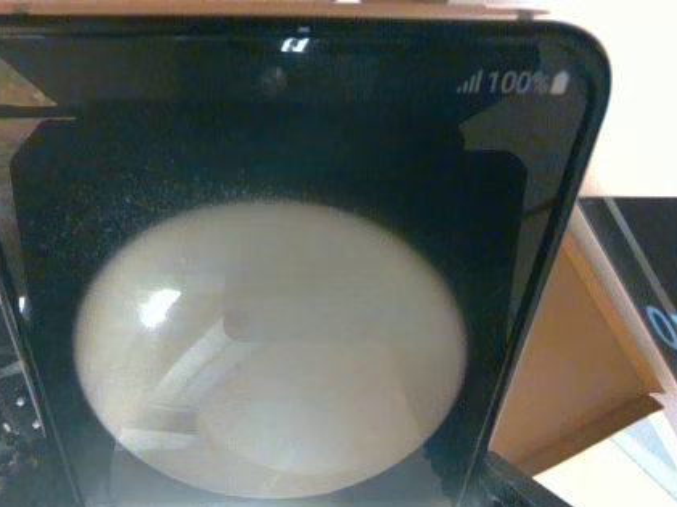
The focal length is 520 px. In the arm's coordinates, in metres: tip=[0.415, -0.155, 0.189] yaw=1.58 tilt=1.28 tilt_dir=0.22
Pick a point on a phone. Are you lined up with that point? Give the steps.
Phone: pixel (277, 322)
Where the gripper would land if lowered vertically: (271, 475)
Gap right in the picture ≈ 0.018 m
Gap up in the picture ≈ 0.021 m
Picture right, in the arm's axes = (cos(yaw), sin(yaw)) = (cos(1.58), sin(1.58)) = (-0.009, 1.000)
Picture up, in the arm's axes = (-sin(yaw), cos(yaw)) = (-1.000, -0.009)
Move = gap right · picture right + gap up · picture up = 0.018 · (-0.009, 1.000) + 0.021 · (-1.000, -0.009) = (-0.021, 0.018) m
New position = tip + move = (0.415, -0.155) + (-0.021, 0.018) = (0.394, -0.137) m
Length of the move = √((-0.021)² + 0.018²) = 0.028 m
Lined up (within 0.02 m)? 0.028 ≥ 0.02, so no
